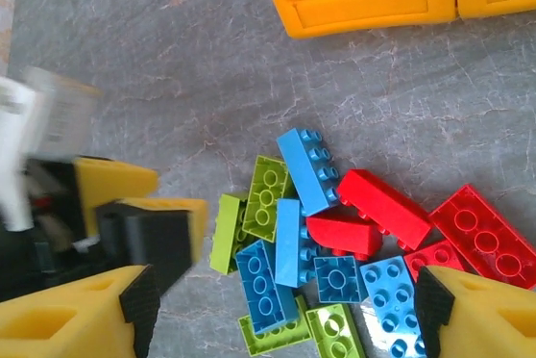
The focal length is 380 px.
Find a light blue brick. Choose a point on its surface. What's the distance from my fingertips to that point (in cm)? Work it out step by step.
Where the fingertips would meet: at (285, 282), depth ≈ 9.3 cm
Light blue brick: at (296, 247), depth ≈ 27.4 cm
Ahead = object depth − fingertip depth = 27.4 − 9.3 = 18.1 cm
Right of the fingertips ≈ 0.8 cm
Down from the fingertips ≈ 4.2 cm
Distance = √(ahead² + right² + down²) = √(18.1² + 0.8² + 4.2²) = 18.6 cm
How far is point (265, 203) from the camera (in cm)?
30.4
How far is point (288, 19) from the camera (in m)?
0.278
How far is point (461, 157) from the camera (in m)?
0.250
